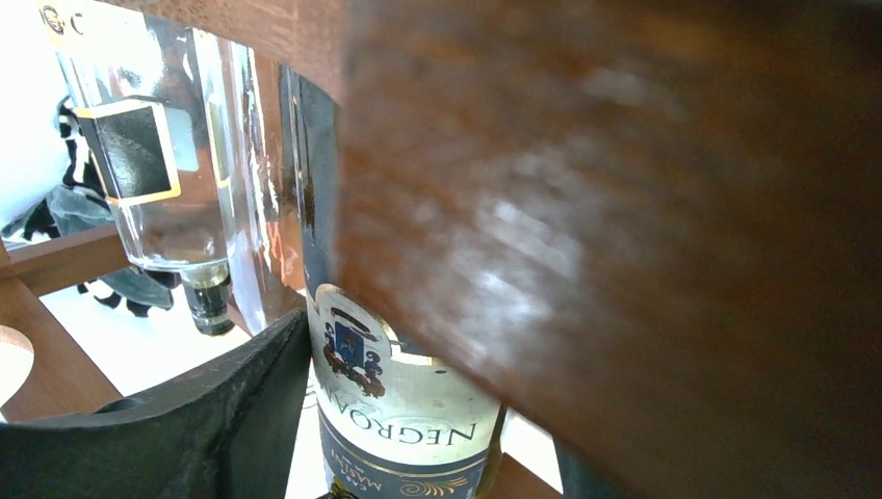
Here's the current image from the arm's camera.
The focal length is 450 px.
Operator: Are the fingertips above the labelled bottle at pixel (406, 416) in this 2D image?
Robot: Yes.
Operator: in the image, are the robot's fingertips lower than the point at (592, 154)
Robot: Yes.
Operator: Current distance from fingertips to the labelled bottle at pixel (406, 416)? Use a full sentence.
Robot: The Euclidean distance from the gripper fingertips to the labelled bottle at pixel (406, 416) is 40 mm.
